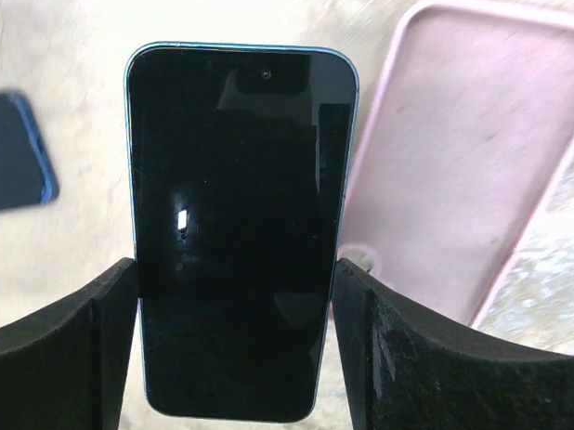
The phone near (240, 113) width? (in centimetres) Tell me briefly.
6.8 centimetres

